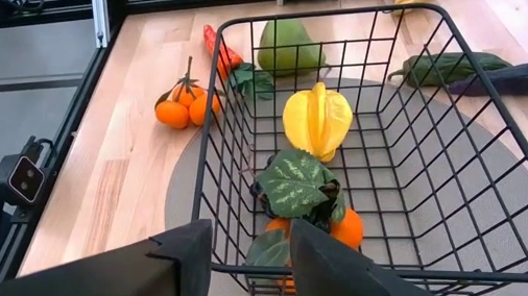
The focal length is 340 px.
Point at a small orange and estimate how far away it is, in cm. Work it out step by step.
Position in the image: (171, 113)
Opposite edges: (156, 115), (188, 115)
Size in pixels = 188 − 156 = 32 px
Physical size ≈ 4.0 cm
Distance from the camera = focal length × physical size / size in pixels = 340 × 4.0 / 32 = 42.5 cm
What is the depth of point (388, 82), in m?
0.44
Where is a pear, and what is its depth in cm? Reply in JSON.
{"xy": [292, 35], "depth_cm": 41.8}
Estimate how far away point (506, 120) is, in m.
0.23
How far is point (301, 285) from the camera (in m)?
0.09
